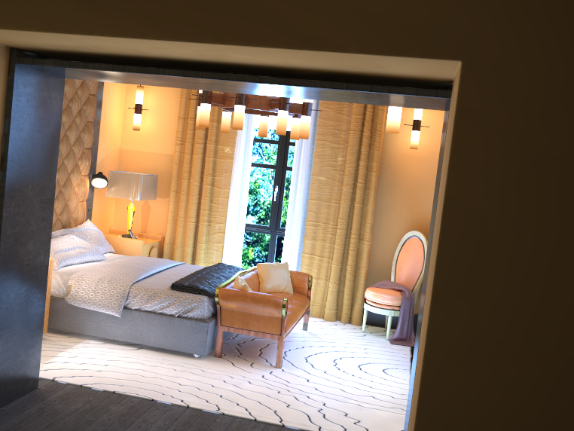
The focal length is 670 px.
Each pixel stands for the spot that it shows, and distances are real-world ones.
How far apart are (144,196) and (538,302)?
17.9ft

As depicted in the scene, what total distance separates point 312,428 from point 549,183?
2394 millimetres

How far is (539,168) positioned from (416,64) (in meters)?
0.70

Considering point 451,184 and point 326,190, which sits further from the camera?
point 326,190

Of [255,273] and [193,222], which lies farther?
[193,222]

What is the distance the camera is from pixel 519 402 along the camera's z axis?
9.33ft

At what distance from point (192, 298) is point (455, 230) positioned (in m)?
3.18

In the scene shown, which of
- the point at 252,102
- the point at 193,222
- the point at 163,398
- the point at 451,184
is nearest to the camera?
the point at 451,184

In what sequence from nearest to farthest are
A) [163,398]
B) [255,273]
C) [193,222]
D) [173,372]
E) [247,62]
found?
[247,62]
[163,398]
[173,372]
[255,273]
[193,222]

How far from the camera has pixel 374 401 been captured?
508cm

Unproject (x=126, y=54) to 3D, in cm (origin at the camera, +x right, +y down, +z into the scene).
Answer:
(-88, -88, 360)

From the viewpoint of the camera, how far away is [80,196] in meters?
7.19

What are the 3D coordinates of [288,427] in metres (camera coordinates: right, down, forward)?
(0.01, 1.38, 4.38)

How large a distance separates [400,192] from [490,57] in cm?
486

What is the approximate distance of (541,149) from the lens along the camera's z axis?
109 inches

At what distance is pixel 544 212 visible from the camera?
279 cm

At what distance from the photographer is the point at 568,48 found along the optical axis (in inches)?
108

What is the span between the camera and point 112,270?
600cm

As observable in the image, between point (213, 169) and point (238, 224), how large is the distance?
0.72m

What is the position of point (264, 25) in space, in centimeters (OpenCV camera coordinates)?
(-10, -84, 296)

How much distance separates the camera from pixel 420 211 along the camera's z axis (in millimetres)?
7596

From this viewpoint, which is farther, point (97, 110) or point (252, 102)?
point (97, 110)

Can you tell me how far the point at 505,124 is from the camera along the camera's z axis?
9.18ft
